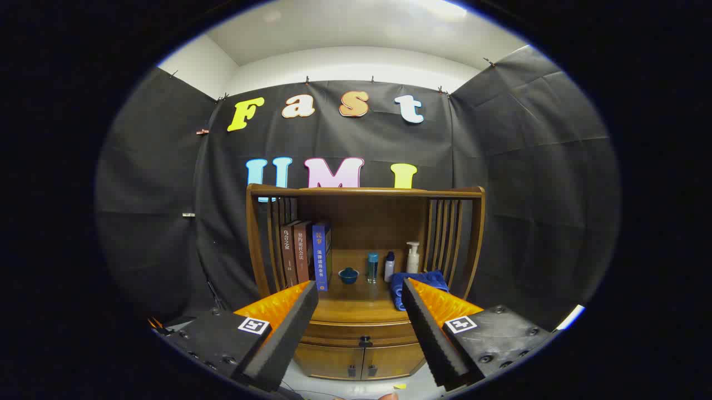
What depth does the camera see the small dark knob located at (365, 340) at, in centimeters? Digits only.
38.3
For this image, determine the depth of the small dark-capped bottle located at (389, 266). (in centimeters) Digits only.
62.6
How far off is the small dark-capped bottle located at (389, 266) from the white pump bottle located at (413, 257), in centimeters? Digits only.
9.4
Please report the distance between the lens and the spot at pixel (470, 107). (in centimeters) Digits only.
89.7
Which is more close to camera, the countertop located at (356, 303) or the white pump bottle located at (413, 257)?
countertop
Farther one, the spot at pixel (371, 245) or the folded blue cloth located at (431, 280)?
spot at pixel (371, 245)
